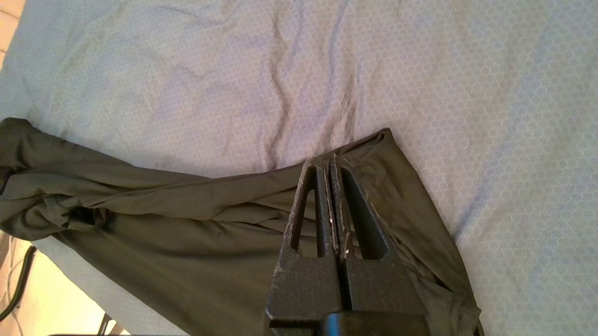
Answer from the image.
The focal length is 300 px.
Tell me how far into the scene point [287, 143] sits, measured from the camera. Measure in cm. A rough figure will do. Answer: 34 cm
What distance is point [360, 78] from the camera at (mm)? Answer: 324 mm
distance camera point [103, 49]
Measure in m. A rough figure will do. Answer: 0.44 m
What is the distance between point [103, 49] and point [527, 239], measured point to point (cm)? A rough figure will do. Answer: 57 cm
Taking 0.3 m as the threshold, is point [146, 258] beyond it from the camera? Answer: yes
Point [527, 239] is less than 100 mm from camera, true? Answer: no
